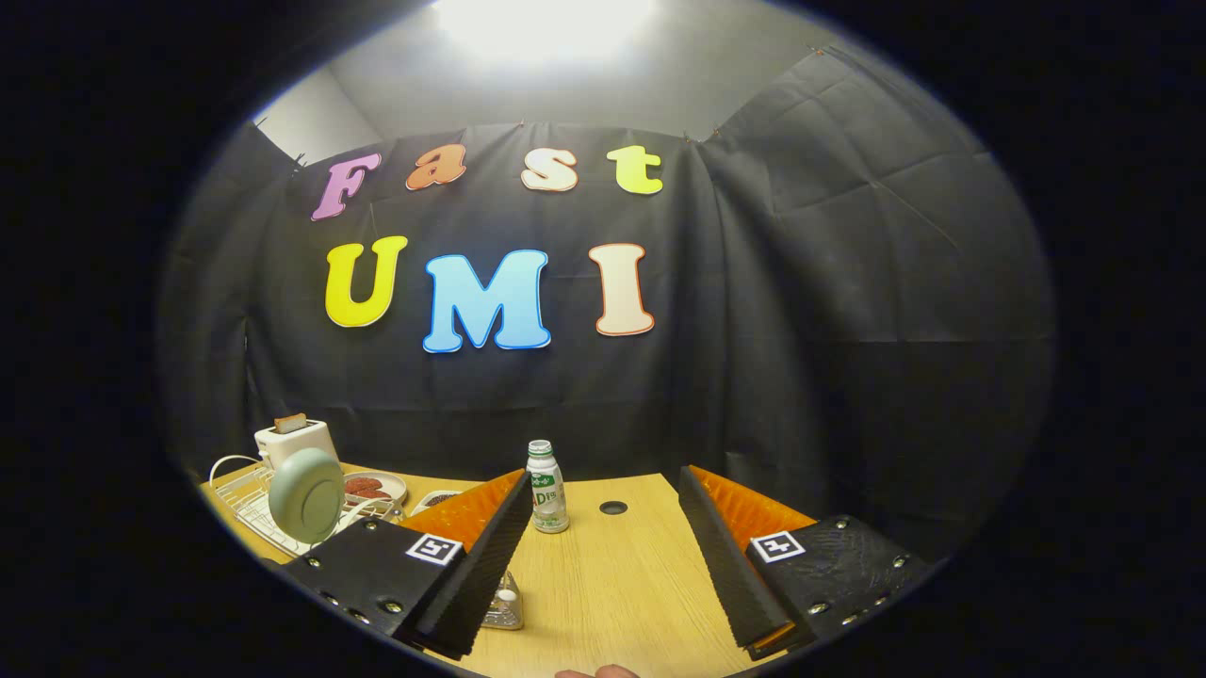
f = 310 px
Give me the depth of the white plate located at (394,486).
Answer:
506mm or so.
